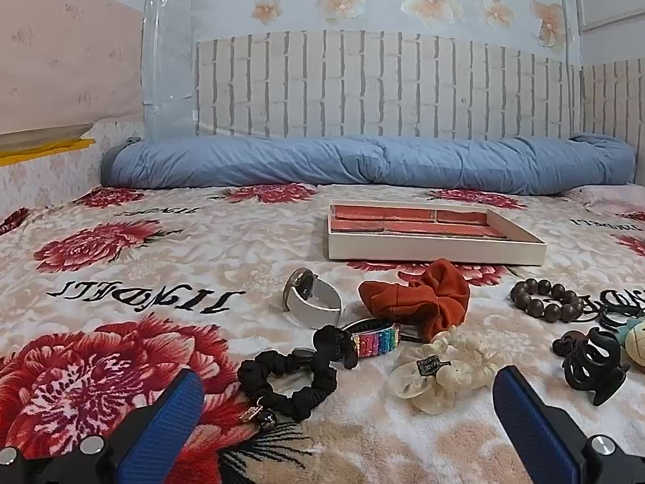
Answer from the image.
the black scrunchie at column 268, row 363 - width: 6.1 cm
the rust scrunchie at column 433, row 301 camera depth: 28.2 cm
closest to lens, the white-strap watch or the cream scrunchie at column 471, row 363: The cream scrunchie
